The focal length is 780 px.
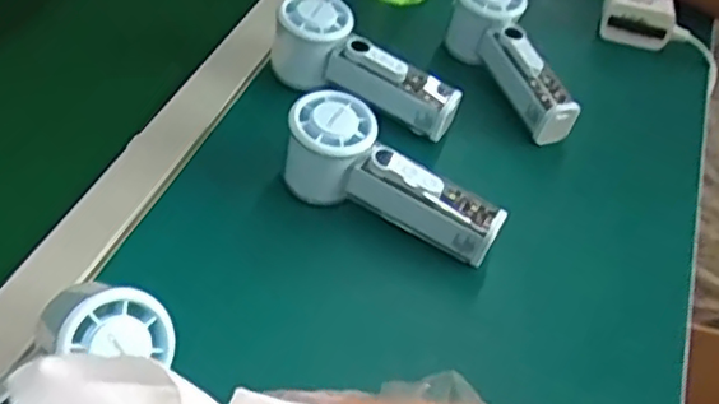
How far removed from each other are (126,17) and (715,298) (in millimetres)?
895

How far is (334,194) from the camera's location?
0.516m

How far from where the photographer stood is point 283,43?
0.583 m

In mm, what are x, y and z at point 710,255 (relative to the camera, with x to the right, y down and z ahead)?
(389, 59, 880)

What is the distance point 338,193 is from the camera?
20.23 inches

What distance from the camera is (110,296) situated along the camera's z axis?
14.71 inches

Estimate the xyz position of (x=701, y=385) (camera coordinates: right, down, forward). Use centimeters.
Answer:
(40.3, 21.6, 94.2)

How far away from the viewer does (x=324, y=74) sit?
58.8 cm

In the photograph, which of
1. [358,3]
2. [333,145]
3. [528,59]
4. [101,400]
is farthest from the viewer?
[358,3]

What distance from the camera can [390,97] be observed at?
1.880 ft

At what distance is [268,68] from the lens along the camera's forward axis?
1.991 feet

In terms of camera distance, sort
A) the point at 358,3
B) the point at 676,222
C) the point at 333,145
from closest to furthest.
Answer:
the point at 333,145 → the point at 358,3 → the point at 676,222

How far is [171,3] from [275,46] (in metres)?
0.624

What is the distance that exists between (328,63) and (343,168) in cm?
11.9

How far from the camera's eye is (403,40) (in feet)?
2.537

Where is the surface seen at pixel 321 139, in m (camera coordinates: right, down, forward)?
(-0.024, -0.039, 0.483)

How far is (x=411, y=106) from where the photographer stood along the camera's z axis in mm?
566

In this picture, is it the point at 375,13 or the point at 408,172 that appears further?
the point at 375,13

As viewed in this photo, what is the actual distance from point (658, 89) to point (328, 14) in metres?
0.355

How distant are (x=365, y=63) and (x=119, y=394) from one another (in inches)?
13.48

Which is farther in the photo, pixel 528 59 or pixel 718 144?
pixel 718 144

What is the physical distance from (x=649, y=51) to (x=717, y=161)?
0.200m

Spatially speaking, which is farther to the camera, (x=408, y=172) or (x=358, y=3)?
(x=358, y=3)
